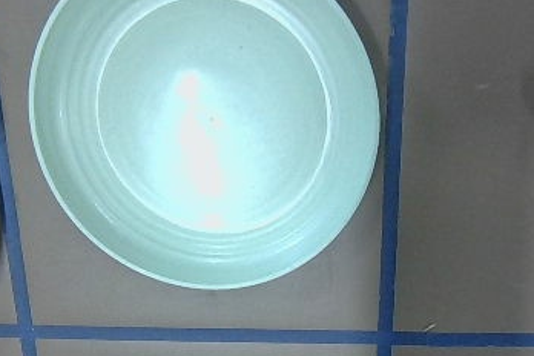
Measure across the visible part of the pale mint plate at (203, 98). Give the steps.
Actual span ~ 19.6 cm
Edges: (29, 110), (378, 110)
Span in pixels = 378 - 29 = 349 px
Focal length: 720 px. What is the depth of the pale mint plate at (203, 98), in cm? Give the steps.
Distance = focal length * actual span / span in pixels = 720 * 19.6 / 349 = 40.4 cm
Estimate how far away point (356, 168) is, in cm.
41.8
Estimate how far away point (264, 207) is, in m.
0.439
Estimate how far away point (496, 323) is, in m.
0.473
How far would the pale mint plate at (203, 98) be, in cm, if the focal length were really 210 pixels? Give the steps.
Distance = focal length * actual span / span in pixels = 210 * 19.6 / 349 = 11.8 cm
